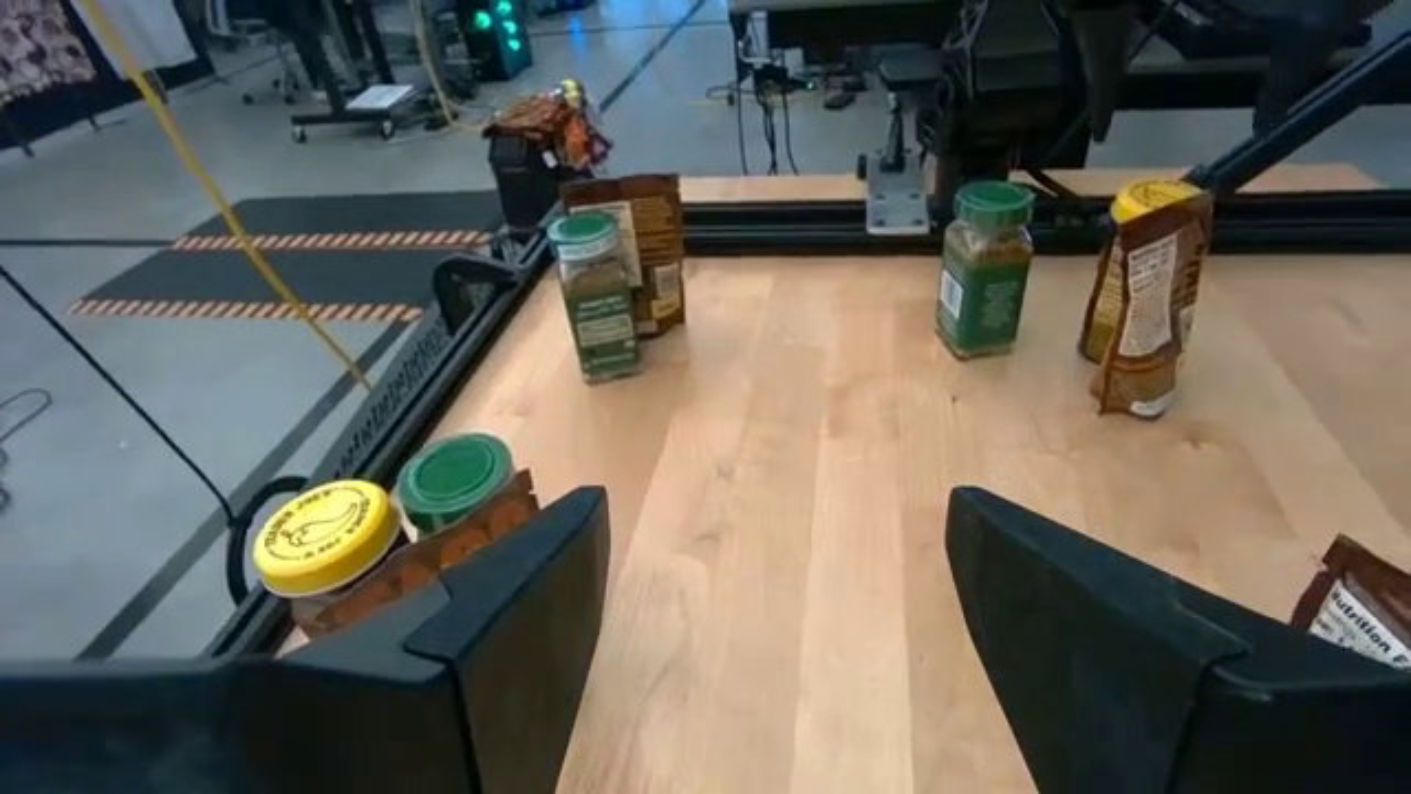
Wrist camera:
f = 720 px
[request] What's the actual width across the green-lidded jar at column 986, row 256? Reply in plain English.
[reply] The width across the green-lidded jar at column 986, row 256 works out to 51 millimeters.
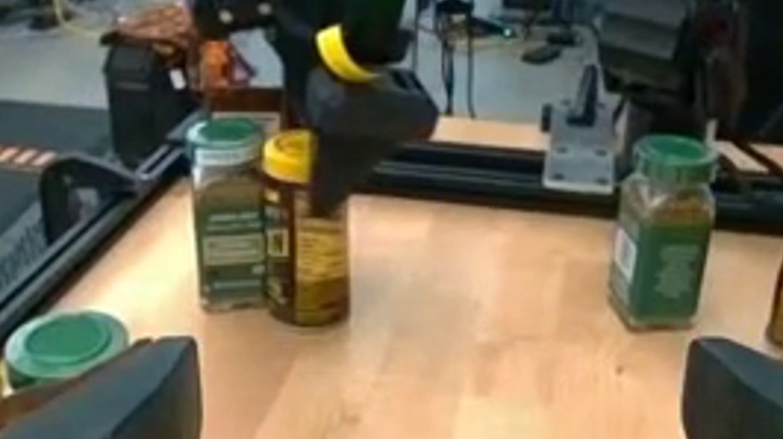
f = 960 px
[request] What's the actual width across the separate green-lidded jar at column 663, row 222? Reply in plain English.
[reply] The width across the separate green-lidded jar at column 663, row 222 works out to 49 millimeters.
